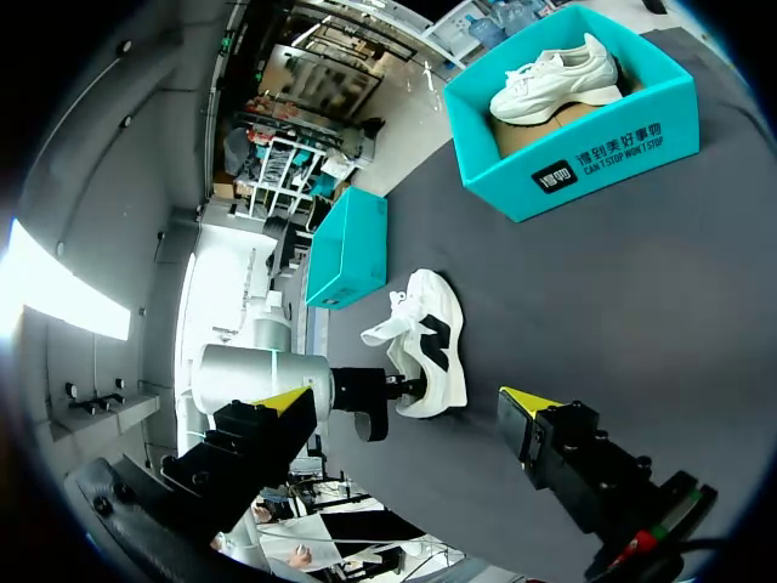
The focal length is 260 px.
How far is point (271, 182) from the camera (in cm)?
336.2
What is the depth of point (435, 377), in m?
0.409
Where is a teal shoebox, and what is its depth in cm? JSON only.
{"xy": [549, 170], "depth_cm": 26.0}
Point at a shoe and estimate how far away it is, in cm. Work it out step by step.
Location: (425, 324)
Endpoints: (396, 292), (452, 406)
Apparent span = sqrt((452 - 396)^2 + (406 - 292)^2) = 127 px
Real span ≈ 23.7 cm
Distance from the camera = focal length * real span / apparent span = 260 * 23.7 / 127 = 48.5 cm
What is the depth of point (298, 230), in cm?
365.8
